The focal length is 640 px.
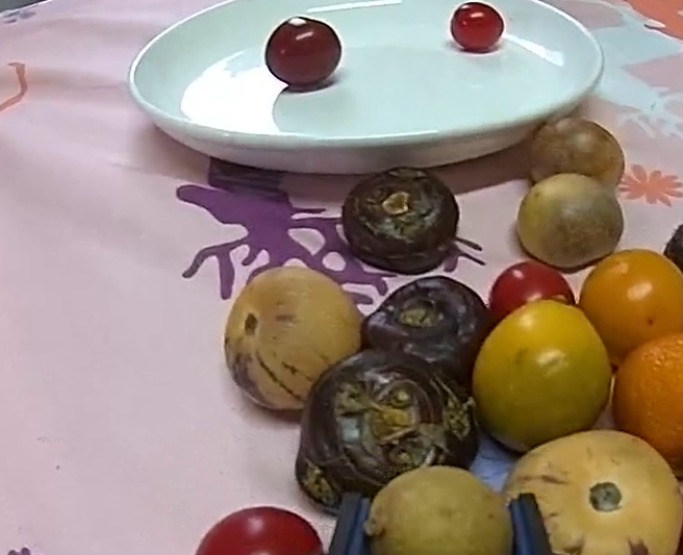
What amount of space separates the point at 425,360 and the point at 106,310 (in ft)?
0.410

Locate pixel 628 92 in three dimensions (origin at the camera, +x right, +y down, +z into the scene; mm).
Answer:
(165, -114, 342)

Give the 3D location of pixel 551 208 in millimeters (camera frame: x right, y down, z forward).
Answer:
(76, -26, 224)

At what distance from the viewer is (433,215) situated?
227mm

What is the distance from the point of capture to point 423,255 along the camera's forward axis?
0.739 ft

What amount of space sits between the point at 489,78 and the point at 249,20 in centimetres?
16.7

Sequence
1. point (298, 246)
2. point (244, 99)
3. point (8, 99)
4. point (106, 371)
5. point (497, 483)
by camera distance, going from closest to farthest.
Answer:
point (497, 483) → point (106, 371) → point (298, 246) → point (244, 99) → point (8, 99)

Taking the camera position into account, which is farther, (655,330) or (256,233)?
(256,233)

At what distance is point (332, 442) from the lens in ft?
0.507

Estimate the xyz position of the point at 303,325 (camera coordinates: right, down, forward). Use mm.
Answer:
(-10, 13, 174)

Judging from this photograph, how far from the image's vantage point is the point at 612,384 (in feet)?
0.544

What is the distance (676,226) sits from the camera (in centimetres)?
24.6

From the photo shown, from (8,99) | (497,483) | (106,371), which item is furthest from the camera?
(8,99)

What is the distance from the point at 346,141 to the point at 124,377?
117 millimetres

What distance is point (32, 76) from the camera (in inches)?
16.31

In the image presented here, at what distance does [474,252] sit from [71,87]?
0.999 feet

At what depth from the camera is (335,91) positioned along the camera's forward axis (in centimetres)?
34.2

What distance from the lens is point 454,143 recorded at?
0.803ft

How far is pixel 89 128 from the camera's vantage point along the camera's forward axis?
0.348m

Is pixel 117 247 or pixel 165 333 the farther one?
pixel 117 247

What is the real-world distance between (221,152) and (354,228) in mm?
78

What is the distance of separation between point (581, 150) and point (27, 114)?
333 millimetres
